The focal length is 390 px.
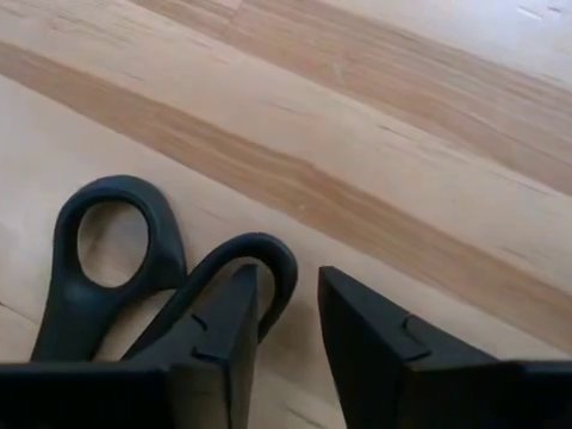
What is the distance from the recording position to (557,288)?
123 mm

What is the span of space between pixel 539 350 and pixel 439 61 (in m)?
0.096

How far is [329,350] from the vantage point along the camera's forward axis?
0.096 metres

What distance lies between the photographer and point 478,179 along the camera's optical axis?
12.8 centimetres

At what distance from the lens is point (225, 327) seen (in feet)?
0.227

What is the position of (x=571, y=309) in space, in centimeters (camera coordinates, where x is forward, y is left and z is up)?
(12.2, -8.5, -2.9)

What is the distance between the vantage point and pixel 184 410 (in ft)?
0.123

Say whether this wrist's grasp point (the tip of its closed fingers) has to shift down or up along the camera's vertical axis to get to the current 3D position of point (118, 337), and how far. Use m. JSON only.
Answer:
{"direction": "down", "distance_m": 0.019}

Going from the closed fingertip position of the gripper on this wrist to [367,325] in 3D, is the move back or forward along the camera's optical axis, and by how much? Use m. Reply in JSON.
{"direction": "back", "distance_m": 0.038}

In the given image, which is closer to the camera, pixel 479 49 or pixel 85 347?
pixel 85 347

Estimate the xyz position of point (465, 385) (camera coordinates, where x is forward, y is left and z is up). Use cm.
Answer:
(4.6, -2.0, -2.0)

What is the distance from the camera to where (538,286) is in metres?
0.123

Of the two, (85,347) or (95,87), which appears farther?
(95,87)

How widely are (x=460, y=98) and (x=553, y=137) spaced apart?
3.2cm

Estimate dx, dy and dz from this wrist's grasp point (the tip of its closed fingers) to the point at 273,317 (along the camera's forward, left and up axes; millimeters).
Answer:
(5, 6, -12)

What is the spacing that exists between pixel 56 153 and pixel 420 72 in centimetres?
12.6

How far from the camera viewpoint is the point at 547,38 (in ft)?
0.450

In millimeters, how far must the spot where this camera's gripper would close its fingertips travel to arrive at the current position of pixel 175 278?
35

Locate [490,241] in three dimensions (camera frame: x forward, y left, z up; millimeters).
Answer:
(125, -63, -8)

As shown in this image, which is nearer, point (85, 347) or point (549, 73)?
point (85, 347)

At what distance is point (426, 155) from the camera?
12.9 centimetres

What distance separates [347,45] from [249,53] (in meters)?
0.034

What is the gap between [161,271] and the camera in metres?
0.112

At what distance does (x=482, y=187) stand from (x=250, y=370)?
0.092m
